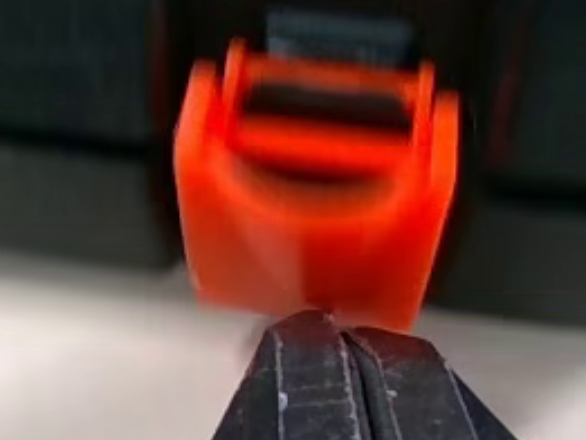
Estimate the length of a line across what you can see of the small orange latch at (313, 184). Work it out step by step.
Physical size ≈ 2.8 cm
Edges: (176, 167), (450, 202)
Size in pixels = sqrt((450 - 176)^2 + (202 - 167)^2) = 276 px
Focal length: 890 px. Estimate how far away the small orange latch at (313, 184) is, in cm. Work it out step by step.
Depth = focal length * physical size / size in pixels = 890 * 2.8 / 276 = 9.0 cm
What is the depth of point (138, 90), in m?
0.094
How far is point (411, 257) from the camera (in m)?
0.091
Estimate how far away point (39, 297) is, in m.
0.133
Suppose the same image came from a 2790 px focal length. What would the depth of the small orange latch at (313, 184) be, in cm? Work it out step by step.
Depth = focal length * physical size / size in pixels = 2790 * 2.8 / 276 = 28.3 cm
